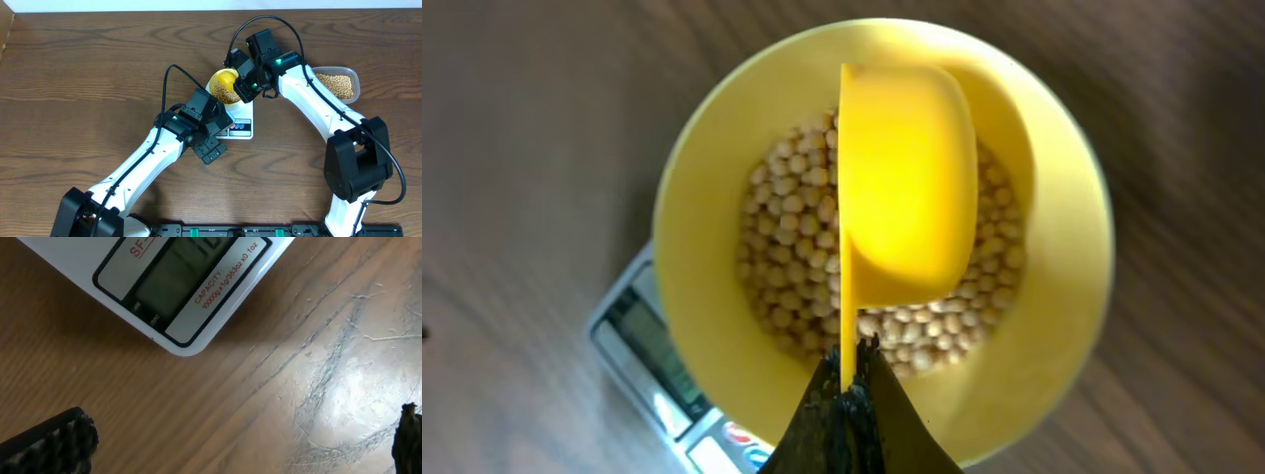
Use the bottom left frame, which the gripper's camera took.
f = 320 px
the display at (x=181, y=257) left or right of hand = Left
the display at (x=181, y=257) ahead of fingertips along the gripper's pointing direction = 7.7 centimeters
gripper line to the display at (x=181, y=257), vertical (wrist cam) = Up: 3.1 centimeters
